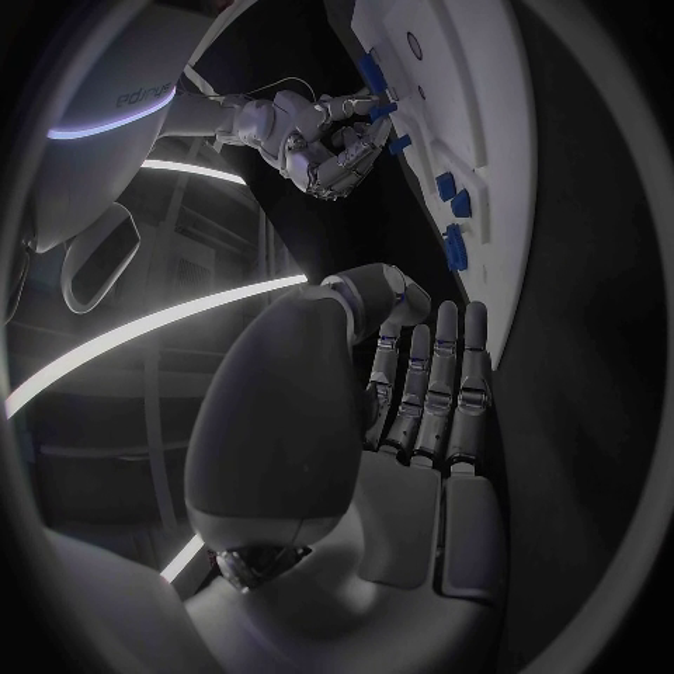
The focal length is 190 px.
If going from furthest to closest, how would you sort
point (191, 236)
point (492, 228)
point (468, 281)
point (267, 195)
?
point (191, 236) → point (267, 195) → point (468, 281) → point (492, 228)

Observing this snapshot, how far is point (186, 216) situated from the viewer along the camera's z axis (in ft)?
5.257

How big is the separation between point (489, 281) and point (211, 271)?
95.88 inches

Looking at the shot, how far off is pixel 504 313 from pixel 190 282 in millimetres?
2336

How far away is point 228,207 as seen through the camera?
2.145 metres

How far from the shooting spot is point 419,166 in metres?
0.249

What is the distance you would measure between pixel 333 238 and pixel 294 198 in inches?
14.96

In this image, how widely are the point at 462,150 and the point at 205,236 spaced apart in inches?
101.15

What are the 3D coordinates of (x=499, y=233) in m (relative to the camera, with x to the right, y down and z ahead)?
(0.126, -0.066, 0.110)

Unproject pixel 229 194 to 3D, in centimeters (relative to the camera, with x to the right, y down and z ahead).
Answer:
(-156.7, -165.0, 216.3)

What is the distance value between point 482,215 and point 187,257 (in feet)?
7.872

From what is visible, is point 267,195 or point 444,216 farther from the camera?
point 267,195

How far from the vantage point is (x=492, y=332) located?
0.191 metres

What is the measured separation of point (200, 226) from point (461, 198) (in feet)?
8.546

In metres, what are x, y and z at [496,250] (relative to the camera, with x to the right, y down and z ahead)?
(0.136, -0.060, 0.124)

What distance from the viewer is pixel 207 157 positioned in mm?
1849

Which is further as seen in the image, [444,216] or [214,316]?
[214,316]

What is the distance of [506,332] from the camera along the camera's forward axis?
14.7cm

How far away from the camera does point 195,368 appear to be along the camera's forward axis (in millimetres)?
1594

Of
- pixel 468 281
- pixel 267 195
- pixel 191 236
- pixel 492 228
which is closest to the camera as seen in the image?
pixel 492 228

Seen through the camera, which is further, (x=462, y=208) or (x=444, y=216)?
(x=444, y=216)

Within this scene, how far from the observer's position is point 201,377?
145.8cm

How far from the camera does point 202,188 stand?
1.806 meters
